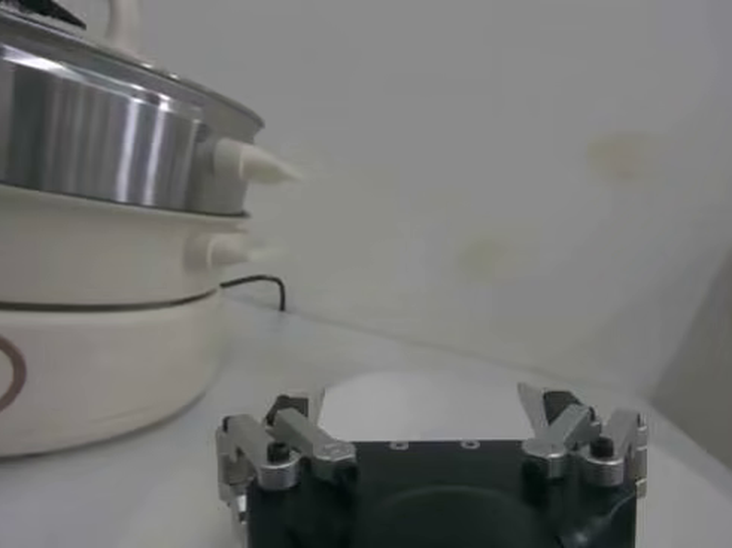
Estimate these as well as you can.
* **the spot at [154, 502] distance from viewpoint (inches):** 10.6
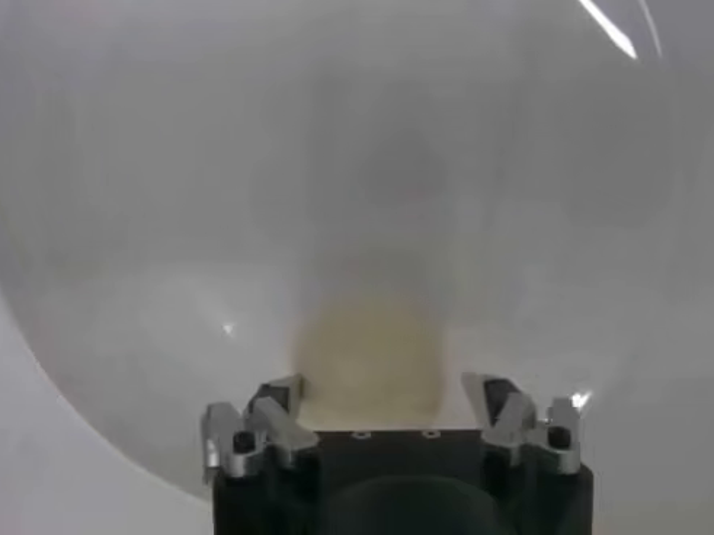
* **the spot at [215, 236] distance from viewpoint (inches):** 8.7
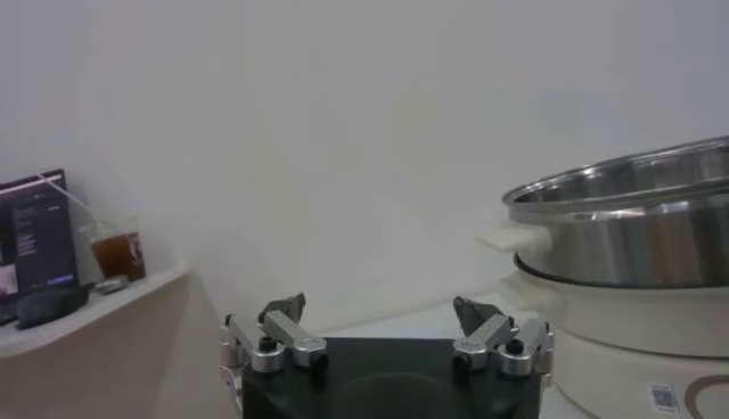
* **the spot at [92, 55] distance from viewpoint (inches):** 29.0
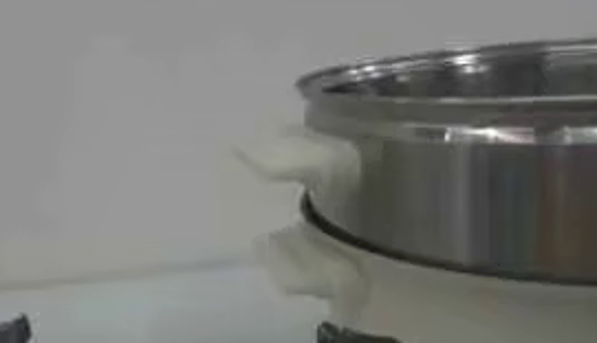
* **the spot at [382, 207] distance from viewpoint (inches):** 13.9
